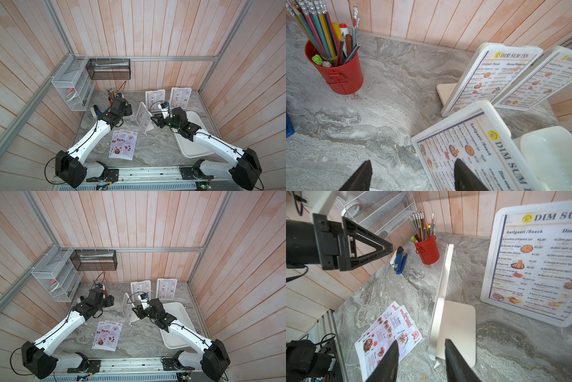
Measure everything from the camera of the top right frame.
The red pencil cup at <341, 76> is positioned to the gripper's left.
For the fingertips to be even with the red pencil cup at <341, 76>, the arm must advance 7.2in.
